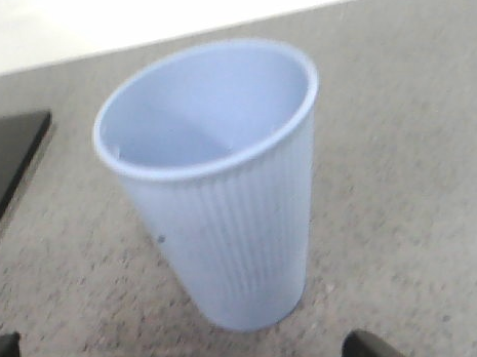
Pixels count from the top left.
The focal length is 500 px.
For the cup seen at [214, 182], the width is 7.3 centimeters.
distance from the cup seen at [214, 182] to the worktop seen at [409, 151] is roughly 18.4 centimeters
Measured end to end, the cup seen at [214, 182] is approximately 11.5 centimeters.
From the lens, the worktop seen at [409, 151] is about 29.5 centimeters away.
